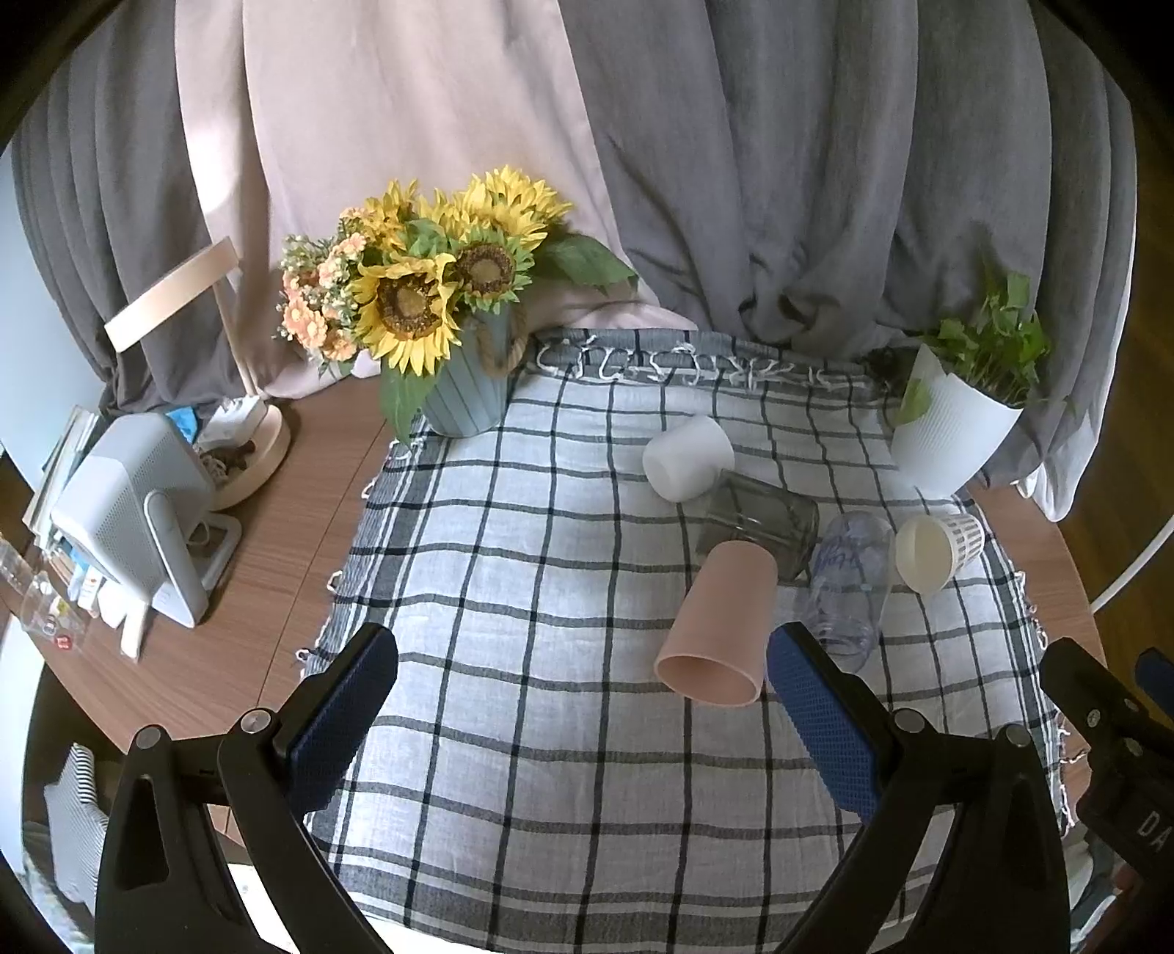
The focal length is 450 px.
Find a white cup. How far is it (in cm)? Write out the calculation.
Position in the image: (687, 459)
Endpoints: (670, 427), (706, 491)
Size in pixels = sqrt((706 - 670)**2 + (491 - 427)**2) = 73 px
Actual size ~ 6.6 cm
Distance = focal length * actual size / size in pixels = 450 * 6.6 / 73 = 40.7 cm
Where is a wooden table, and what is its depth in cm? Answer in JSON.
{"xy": [279, 558], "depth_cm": 39.3}
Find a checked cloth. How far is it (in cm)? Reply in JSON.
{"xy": [514, 573], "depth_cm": 37.3}
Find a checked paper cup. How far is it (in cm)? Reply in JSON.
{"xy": [936, 551], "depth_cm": 30.6}
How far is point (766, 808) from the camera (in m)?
0.239
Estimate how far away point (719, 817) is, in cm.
23.9
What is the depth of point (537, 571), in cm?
37.4
